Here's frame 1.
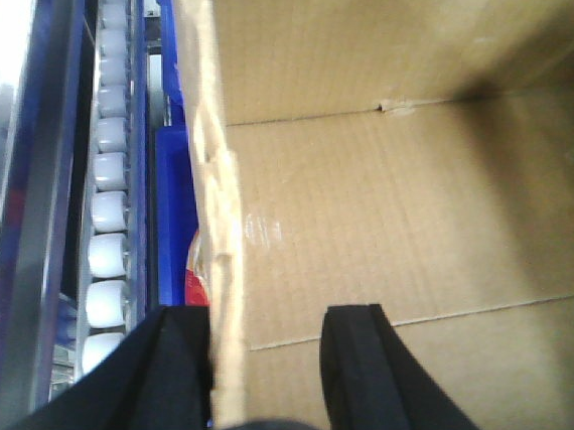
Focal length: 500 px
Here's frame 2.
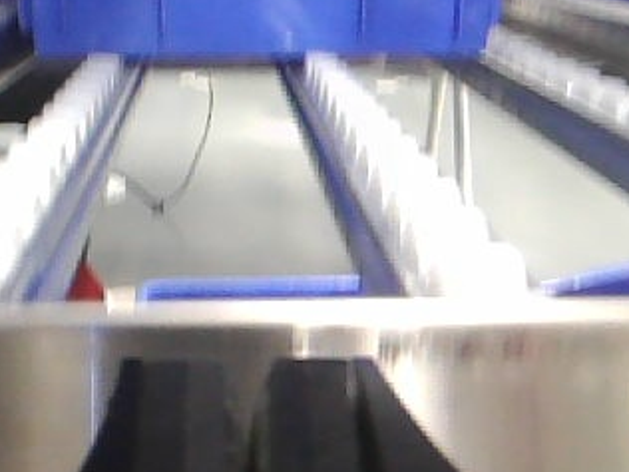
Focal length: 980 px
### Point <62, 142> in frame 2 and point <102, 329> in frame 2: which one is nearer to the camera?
Point <102, 329> in frame 2 is closest.

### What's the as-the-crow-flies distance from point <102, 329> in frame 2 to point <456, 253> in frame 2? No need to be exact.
14cm

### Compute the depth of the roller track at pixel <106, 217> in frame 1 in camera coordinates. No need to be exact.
The camera is 37cm from the roller track at pixel <106, 217> in frame 1.

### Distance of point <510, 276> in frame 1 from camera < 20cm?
nope

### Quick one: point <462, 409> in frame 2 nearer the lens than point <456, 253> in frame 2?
yep

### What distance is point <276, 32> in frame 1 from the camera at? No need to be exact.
The depth is 27cm.

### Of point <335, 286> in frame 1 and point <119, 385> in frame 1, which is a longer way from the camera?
Probably point <335, 286> in frame 1.

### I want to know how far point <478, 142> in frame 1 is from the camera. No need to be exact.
Point <478, 142> in frame 1 sits about 36cm away.

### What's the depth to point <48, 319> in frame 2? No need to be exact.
It's roughly 20cm from the lens.

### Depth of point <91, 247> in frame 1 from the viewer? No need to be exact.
That's 35cm.

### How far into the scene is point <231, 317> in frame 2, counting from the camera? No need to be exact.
Point <231, 317> in frame 2 sits about 21cm away.

